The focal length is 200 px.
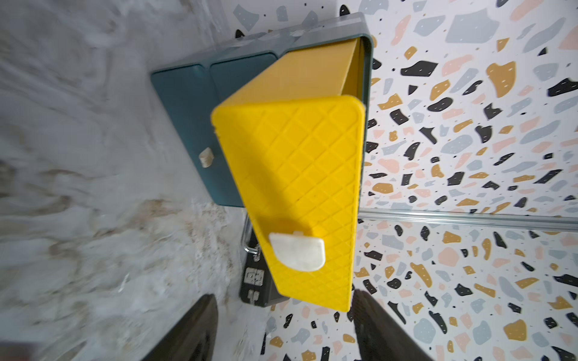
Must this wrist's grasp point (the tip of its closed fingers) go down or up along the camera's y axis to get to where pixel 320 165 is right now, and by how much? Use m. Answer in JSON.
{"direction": "up", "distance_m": 0.060}

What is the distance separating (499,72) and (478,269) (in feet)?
1.772

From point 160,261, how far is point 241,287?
0.724 ft

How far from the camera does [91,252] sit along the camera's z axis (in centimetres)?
17.5

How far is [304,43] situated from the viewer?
0.167 meters

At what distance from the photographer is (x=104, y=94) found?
18.1cm

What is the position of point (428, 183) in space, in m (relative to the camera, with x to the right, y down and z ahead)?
(0.434, -0.011, 0.612)

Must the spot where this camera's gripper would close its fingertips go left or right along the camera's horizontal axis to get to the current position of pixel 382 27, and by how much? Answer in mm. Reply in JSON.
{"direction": "right", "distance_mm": 170}

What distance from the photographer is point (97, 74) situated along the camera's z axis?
0.575 feet

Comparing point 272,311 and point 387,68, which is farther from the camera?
point 272,311

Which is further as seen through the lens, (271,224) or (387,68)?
(387,68)

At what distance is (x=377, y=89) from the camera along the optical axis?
43.2 centimetres

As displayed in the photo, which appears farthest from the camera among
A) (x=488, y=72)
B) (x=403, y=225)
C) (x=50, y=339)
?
(x=403, y=225)

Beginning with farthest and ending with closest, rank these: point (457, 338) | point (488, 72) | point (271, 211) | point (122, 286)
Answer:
point (457, 338)
point (488, 72)
point (122, 286)
point (271, 211)

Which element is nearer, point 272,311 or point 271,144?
point 271,144

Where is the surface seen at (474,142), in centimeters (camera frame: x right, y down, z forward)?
(45.4, -10.3, 48.5)

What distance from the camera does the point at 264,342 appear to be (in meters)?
0.601

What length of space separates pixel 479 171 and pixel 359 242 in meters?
0.389

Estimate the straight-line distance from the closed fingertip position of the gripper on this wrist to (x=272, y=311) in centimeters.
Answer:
63.6

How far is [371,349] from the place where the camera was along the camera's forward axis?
0.073 meters

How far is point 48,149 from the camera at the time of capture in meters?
0.148

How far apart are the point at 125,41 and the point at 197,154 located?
0.122 metres

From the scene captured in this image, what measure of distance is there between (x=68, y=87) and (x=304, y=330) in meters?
0.690

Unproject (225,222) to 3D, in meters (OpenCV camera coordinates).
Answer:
(-0.107, 0.058, 0.363)

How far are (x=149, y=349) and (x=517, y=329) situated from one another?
0.859m

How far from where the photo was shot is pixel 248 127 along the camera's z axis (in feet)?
0.298

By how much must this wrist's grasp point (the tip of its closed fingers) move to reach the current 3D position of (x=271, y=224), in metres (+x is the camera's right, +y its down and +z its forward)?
(-0.009, -0.028, 0.035)
